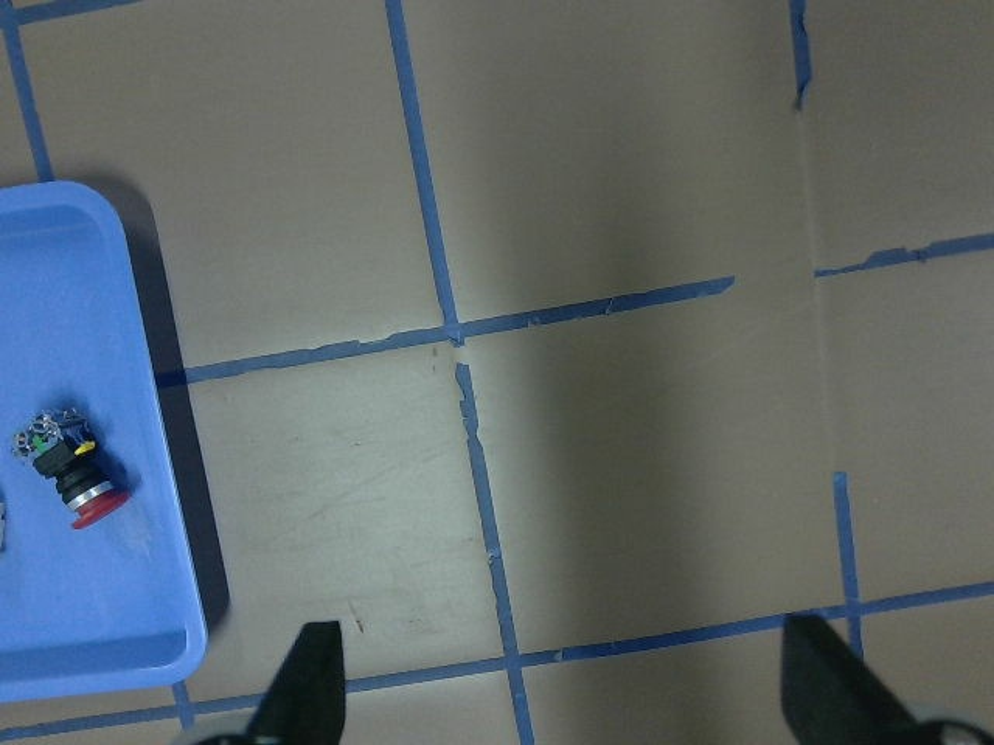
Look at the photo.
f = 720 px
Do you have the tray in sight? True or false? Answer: True.
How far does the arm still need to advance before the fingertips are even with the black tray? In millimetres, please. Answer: Can't see any black tray.
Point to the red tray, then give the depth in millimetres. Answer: No red tray in view.
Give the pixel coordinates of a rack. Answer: Not in this picture.
